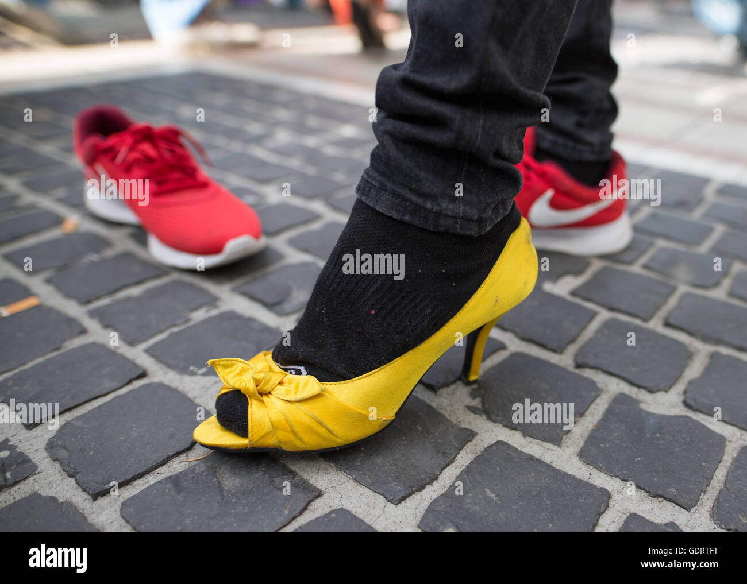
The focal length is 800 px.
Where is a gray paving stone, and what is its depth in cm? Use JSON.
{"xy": [222, 497], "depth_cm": 46.2}
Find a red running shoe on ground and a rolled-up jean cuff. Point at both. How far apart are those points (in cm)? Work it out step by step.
Red running shoe on ground: pixel (161, 190), depth ≈ 72.2 cm
Rolled-up jean cuff: pixel (424, 213), depth ≈ 47.7 cm
Gap across the image ≈ 22.6 cm
Depth gap = 72.2 − 47.7 = 24.5 cm
Straight-line distance = √(gap across the image² + depth gap²) = √(22.6² + 24.5²) = 33.3 cm
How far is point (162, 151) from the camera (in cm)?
73.0
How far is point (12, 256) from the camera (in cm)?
71.7
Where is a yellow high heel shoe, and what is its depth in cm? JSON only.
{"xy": [370, 392], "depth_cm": 48.0}
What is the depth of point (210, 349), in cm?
59.1
